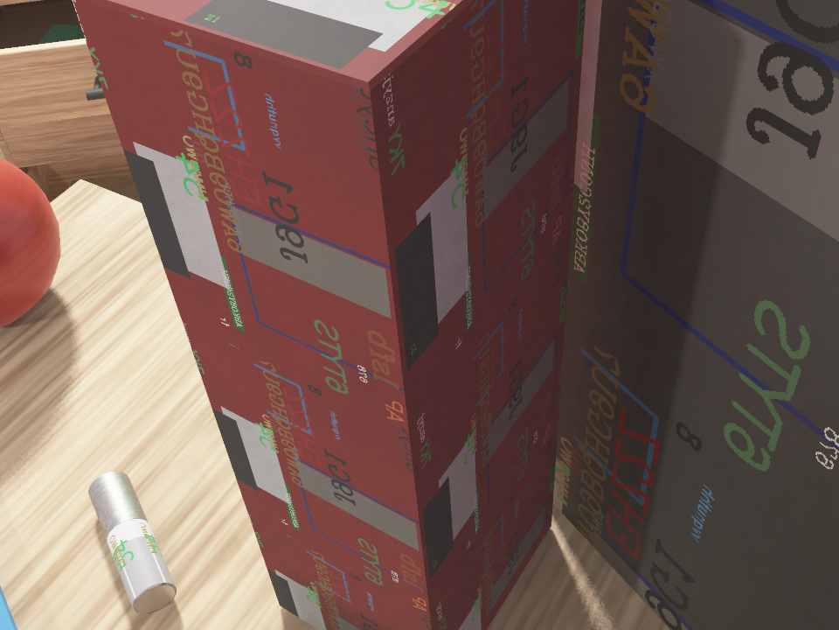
Question: i need the depth for the spot at (316, 482)
1: 23.2 cm
2: 33.4 cm
3: 48.1 cm
Answer: 1

Question: Report the depth value at the battery near (132, 542).
1: 31.5 cm
2: 20.9 cm
Answer: 1

Question: the depth at the spot at (640, 146)?
1: 9.8 cm
2: 20.5 cm
3: 42.9 cm
4: 4.7 cm
Answer: 2

Question: What's the length of the vector from the battery near (132, 542) to the spot at (333, 299)?
1: 17.6 cm
2: 8.5 cm
Answer: 1

Question: Camera-wise, the spot at (58, 88) or the spot at (158, 274), which is closer?
1: the spot at (158, 274)
2: the spot at (58, 88)
Answer: 1

Question: what is distance of the spot at (241, 314) to the camera
1: 19.9 cm
2: 33.5 cm
3: 7.0 cm
4: 11.8 cm
Answer: 1

